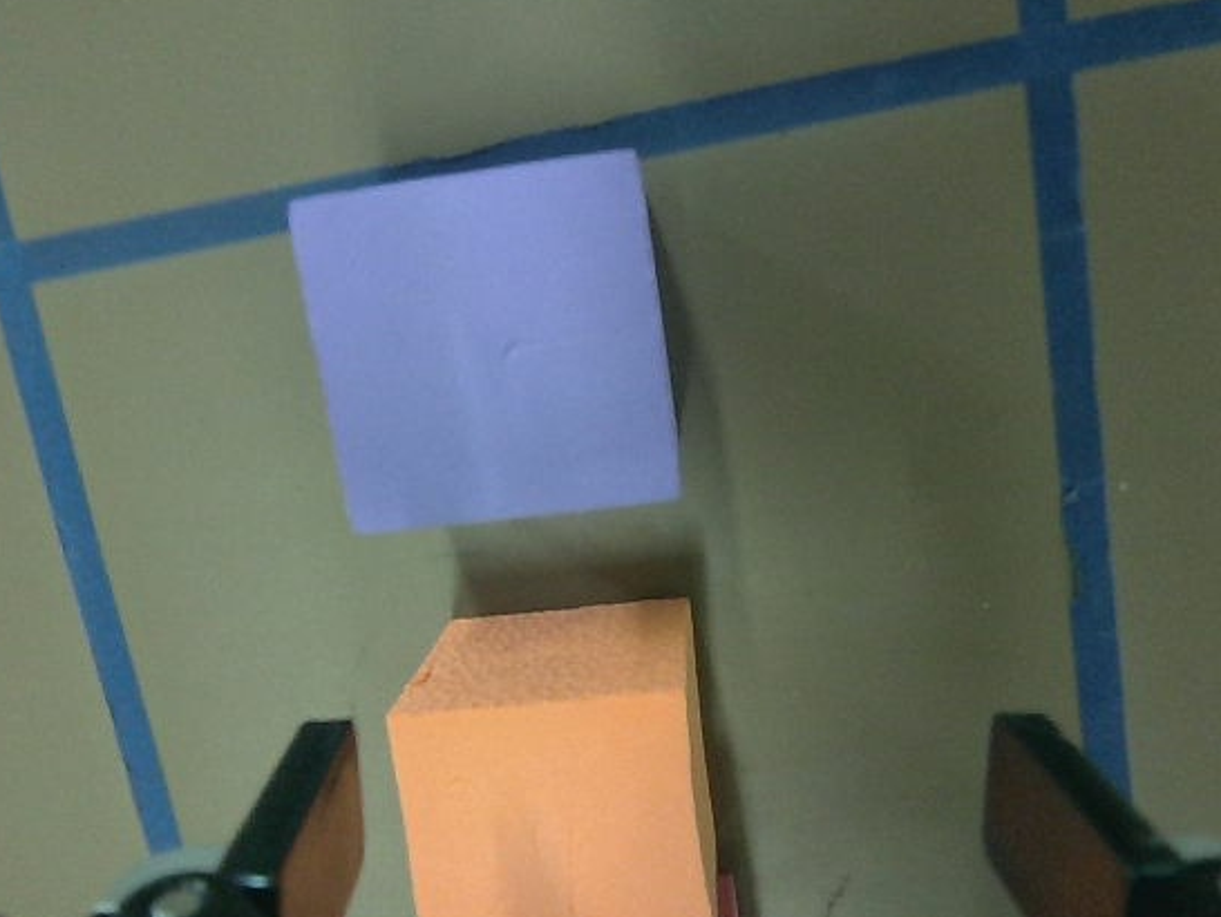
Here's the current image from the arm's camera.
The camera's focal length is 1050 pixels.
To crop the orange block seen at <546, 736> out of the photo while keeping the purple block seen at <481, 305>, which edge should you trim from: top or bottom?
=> bottom
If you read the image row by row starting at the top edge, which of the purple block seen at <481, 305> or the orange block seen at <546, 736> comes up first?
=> the purple block
